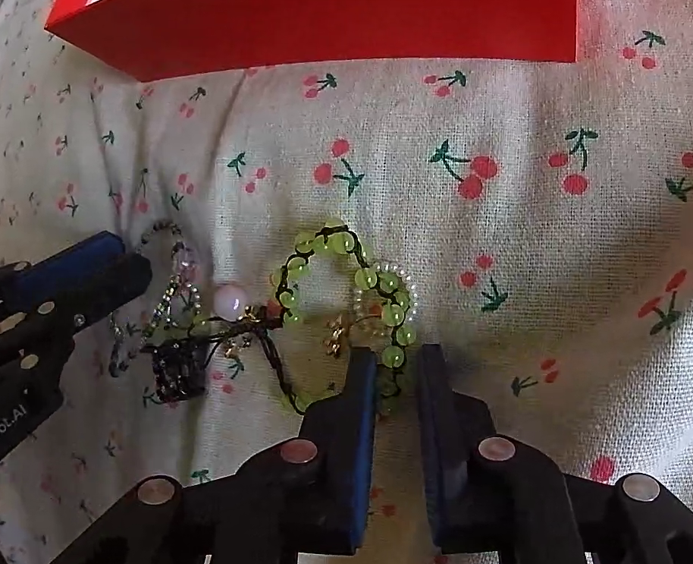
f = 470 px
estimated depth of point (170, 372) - 14.7 cm.
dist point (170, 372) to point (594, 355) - 12.7 cm.
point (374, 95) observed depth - 12.9 cm.
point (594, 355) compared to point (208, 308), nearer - Point (594, 355).
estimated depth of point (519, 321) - 10.7 cm.
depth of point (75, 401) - 18.1 cm.
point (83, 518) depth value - 17.9 cm.
